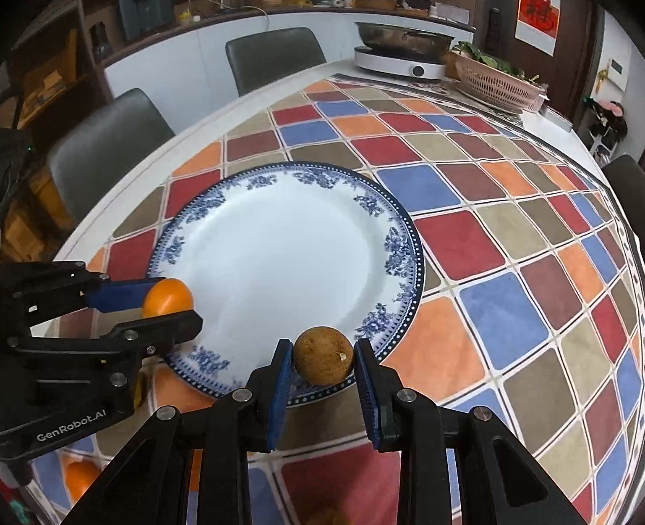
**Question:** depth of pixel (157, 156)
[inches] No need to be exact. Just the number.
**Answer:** 13

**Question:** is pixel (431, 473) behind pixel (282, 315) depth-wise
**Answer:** no

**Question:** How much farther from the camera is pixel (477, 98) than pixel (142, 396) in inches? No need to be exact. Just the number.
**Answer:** 12

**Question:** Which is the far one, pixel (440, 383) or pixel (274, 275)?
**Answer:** pixel (274, 275)

